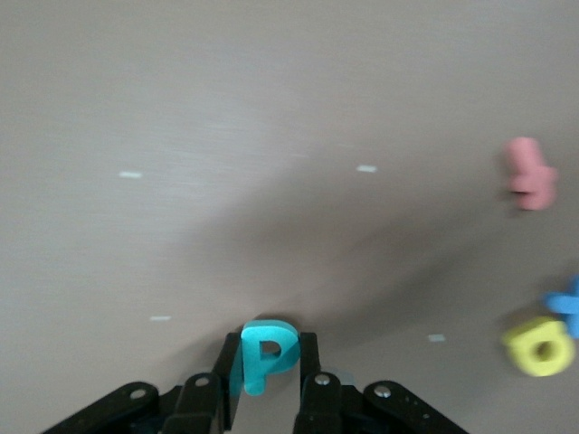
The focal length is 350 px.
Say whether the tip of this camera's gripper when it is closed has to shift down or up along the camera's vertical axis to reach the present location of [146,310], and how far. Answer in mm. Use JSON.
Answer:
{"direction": "up", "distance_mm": 19}

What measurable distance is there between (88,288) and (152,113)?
0.088 metres

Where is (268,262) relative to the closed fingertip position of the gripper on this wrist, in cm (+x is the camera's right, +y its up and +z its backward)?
(-0.1, 4.3, -0.2)

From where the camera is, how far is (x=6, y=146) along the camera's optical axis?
159 millimetres

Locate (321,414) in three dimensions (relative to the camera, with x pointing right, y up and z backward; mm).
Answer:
(8, -52, -93)

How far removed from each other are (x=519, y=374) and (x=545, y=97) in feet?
0.444

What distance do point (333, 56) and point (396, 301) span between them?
118 millimetres

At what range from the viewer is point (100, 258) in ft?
0.538

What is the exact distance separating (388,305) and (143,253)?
0.119 metres

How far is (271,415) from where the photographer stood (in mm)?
173

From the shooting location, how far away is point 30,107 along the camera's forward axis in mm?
157

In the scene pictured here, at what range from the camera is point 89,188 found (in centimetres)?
16.1

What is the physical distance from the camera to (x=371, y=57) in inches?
6.23

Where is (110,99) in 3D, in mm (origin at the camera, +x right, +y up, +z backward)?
(-82, 55, -158)

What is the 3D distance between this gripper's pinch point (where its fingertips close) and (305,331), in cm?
1.9

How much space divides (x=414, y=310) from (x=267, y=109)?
118mm

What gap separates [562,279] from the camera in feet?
0.557

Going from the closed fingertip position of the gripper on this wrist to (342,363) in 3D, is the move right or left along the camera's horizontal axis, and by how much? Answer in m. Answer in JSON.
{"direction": "right", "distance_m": 0.035}

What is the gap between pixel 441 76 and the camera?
160 millimetres

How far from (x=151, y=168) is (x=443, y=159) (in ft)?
0.445

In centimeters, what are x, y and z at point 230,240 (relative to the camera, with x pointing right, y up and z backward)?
(-2.9, -0.9, -16.5)

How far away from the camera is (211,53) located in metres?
0.157
